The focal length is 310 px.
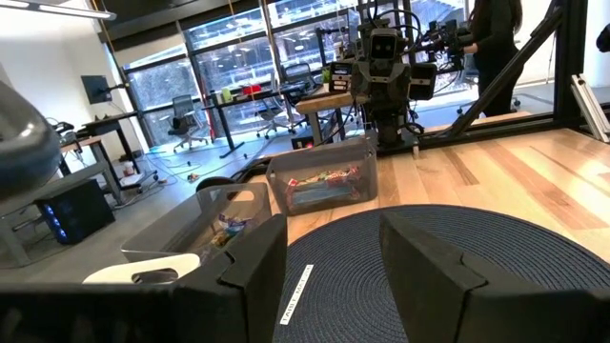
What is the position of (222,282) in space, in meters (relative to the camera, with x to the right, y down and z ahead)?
(-0.017, 0.021, 0.060)

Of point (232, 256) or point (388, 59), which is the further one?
point (388, 59)

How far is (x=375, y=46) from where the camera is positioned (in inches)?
21.74

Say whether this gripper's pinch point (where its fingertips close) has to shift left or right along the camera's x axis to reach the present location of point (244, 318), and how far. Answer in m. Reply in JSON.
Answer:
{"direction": "left", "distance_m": 0.022}

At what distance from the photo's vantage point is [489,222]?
0.401 meters

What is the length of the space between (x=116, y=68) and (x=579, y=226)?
225.89 inches

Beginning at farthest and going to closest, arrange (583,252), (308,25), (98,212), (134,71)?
(134,71) > (308,25) > (98,212) > (583,252)

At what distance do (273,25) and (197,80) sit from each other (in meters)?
1.475

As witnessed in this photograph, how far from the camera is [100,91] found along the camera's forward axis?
3.528 m

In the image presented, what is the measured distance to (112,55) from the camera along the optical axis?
184.51 inches

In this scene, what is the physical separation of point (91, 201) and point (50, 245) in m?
0.539

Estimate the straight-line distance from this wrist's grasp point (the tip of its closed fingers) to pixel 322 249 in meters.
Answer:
0.335

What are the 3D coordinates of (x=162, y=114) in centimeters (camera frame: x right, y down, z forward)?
(-240.6, -99.8, 511.0)

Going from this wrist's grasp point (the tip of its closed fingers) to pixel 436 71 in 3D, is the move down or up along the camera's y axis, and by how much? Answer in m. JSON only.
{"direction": "up", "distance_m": 0.199}

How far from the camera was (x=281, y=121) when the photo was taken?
468.1 centimetres

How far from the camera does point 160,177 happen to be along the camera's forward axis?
4278 millimetres

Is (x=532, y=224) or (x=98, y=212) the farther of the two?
(x=98, y=212)

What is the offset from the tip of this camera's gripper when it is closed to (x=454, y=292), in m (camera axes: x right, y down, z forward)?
(0.020, 0.005, -0.048)

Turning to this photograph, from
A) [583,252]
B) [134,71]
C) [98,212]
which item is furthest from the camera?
[134,71]

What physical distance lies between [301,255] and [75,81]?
4.914 meters

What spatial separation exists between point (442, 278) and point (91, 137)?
412.2cm

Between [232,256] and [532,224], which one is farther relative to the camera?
[532,224]

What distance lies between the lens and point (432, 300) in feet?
0.231

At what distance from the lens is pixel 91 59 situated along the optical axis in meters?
4.346

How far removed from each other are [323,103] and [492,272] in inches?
75.23

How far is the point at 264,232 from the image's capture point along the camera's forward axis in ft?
0.287

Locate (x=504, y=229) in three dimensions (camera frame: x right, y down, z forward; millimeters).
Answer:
(246, 68, 382)
